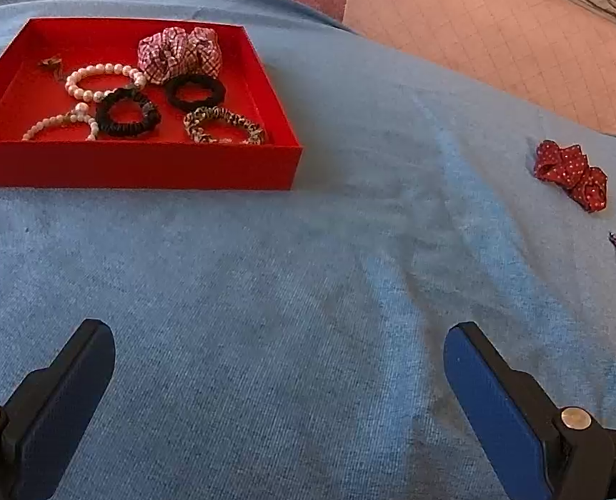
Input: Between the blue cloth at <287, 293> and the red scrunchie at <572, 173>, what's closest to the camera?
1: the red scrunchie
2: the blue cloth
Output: 2
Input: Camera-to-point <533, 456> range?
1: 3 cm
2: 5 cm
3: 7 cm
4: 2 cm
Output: 3
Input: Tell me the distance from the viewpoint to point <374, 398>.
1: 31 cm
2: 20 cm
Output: 2
